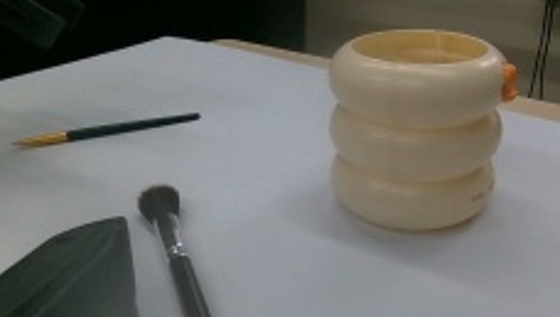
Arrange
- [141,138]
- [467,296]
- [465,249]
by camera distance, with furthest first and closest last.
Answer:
[141,138] → [465,249] → [467,296]

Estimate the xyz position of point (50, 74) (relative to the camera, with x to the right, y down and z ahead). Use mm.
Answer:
(-252, -91, 631)

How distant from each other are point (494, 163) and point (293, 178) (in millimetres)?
148

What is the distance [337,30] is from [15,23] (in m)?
1.56

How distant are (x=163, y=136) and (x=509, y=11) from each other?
130.8 centimetres

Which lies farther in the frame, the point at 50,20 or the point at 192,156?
the point at 192,156

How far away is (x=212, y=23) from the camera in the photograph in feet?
4.18

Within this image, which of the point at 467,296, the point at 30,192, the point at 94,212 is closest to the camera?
the point at 467,296

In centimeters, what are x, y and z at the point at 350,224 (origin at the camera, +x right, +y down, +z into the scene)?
(4.3, 4.0, 31.7)

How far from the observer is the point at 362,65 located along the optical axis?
284 millimetres

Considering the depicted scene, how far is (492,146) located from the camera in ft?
0.95

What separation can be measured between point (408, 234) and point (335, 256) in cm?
4.8

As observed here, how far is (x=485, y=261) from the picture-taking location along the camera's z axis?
27.6 cm

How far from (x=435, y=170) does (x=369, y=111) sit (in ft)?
0.16

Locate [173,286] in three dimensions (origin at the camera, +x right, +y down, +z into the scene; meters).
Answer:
(-0.054, 0.066, 0.277)

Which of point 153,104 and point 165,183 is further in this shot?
point 153,104

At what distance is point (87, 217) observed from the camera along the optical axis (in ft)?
1.13

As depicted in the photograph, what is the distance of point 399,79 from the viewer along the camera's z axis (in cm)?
26.8

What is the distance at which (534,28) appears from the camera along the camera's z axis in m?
1.43

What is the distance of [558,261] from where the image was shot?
269mm

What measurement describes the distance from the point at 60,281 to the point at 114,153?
36.9 cm

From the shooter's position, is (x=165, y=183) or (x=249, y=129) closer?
(x=165, y=183)

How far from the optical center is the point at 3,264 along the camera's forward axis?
0.30 meters
